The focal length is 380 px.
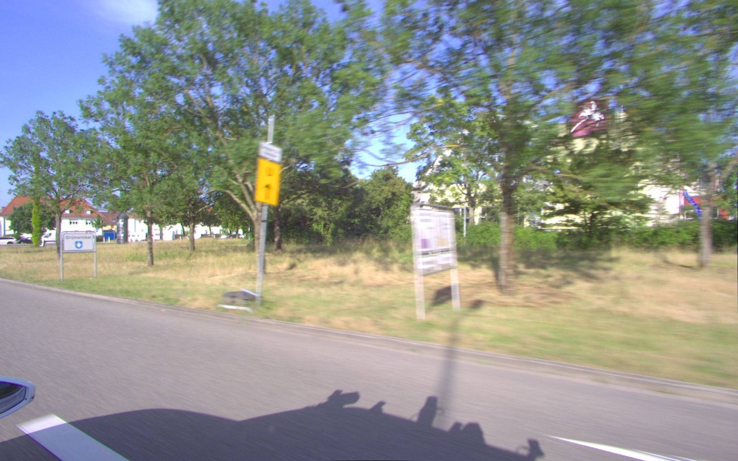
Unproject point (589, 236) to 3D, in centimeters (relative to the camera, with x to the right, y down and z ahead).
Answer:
(1423, -7, 2443)

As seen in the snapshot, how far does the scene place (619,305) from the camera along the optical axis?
7764mm

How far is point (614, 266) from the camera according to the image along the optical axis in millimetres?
12978

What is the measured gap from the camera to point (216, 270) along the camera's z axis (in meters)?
15.5

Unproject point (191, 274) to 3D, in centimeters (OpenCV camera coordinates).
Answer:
(-656, 131, 1392)

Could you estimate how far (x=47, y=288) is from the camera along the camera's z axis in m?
11.6

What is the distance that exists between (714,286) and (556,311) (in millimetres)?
4560

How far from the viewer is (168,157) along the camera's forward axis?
17.2m

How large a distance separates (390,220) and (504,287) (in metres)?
24.8

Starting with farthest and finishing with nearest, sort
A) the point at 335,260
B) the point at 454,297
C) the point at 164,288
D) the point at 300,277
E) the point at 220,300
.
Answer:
the point at 335,260
the point at 300,277
the point at 164,288
the point at 454,297
the point at 220,300

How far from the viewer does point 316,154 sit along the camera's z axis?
855 cm

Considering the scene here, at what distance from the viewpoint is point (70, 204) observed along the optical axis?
25.9 meters

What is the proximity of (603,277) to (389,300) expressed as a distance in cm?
686

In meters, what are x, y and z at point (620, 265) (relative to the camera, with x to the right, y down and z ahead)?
(8.66, 0.91, 13.01)

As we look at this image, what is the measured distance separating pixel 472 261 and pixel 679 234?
14.2 metres

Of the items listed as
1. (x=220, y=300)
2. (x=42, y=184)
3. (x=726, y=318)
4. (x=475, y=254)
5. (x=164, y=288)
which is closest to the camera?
(x=726, y=318)

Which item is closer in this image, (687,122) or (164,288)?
(687,122)

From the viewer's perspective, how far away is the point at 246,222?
30375 mm

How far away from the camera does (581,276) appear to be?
37.4 feet

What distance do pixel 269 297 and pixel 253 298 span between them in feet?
2.80

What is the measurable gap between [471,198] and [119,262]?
2372 cm

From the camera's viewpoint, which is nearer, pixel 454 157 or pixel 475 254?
pixel 475 254

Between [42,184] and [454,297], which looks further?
[42,184]
